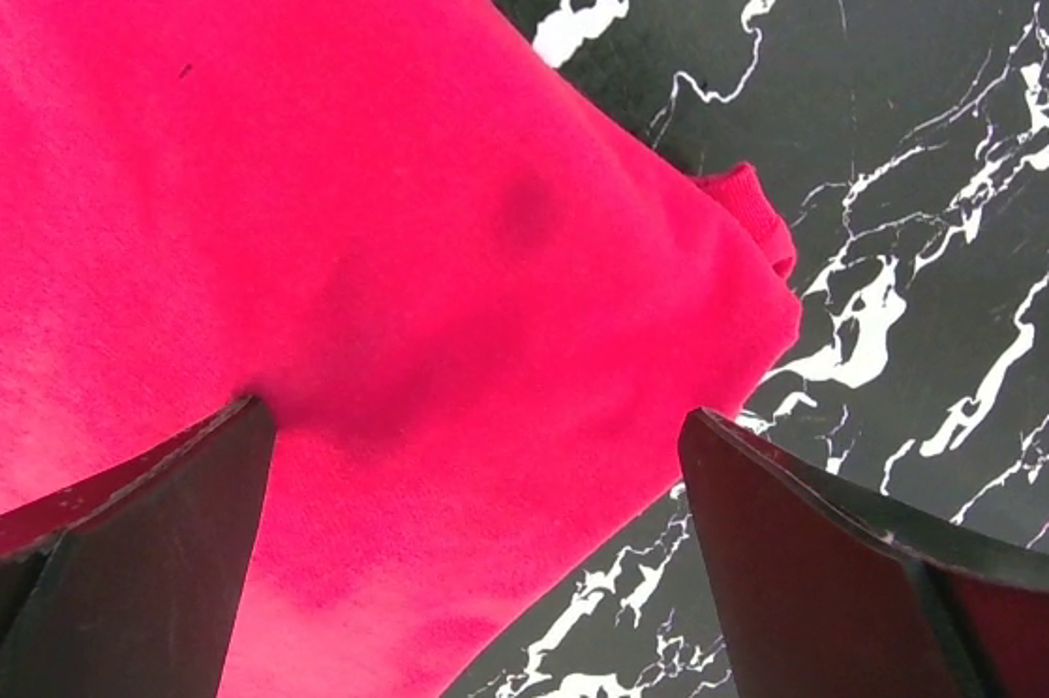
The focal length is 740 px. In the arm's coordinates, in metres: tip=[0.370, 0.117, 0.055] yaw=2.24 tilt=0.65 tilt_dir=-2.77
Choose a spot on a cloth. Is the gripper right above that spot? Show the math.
Cloth: pixel (209, 143)
Spot straight below the gripper: (461, 415)
Gap right in the picture ≈ -0.045 m
Gap up in the picture ≈ 0.056 m
Picture right, in the arm's axes = (cos(yaw), sin(yaw)) = (cos(2.24), sin(2.24)) = (-0.620, 0.784)
Picture up, in the arm's axes = (-sin(yaw), cos(yaw)) = (-0.784, -0.620)
Move = gap right × picture right + gap up × picture up = -0.045 × (-0.620, 0.784) + 0.056 × (-0.784, -0.620) = (-0.016, -0.070) m
Target = tip + move = (0.370, 0.117) + (-0.016, -0.070) = (0.354, 0.047) m
Length of the move = √((-0.016)² + (-0.070)²) = 0.072 m
Lined up (within 0.02 m)? 0.072 ≥ 0.02, so no
